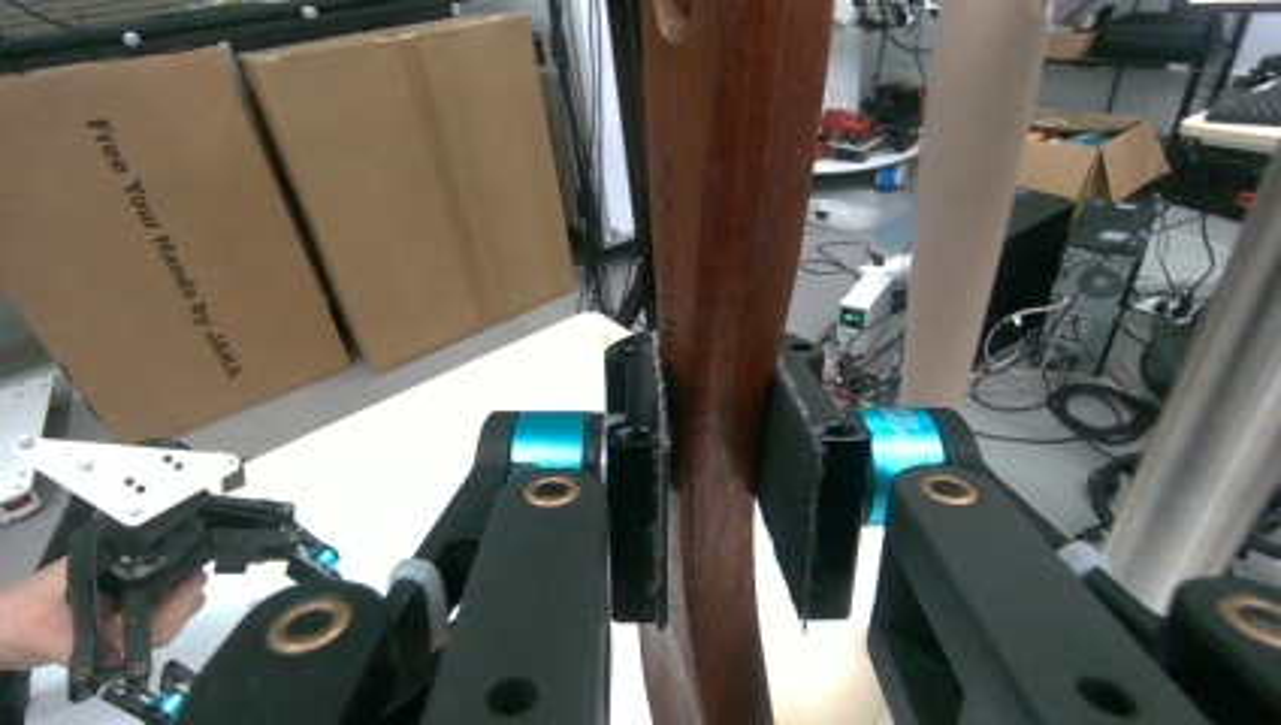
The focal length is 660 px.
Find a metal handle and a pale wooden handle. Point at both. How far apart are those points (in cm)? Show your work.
Metal handle: at (1206, 421), depth ≈ 11.4 cm
Pale wooden handle: at (980, 182), depth ≈ 12.3 cm
Gap across the image ≈ 5.6 cm
Depth gap = 12.3 - 11.4 = 0.9 cm
Distance = √(gap across the image² + depth gap²) = √(5.6² + 0.9²) = 5.7 cm
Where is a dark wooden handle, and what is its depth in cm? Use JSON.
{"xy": [732, 182], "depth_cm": 7.3}
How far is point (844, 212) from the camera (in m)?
2.627
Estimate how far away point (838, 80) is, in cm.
288.4
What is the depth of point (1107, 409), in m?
1.506
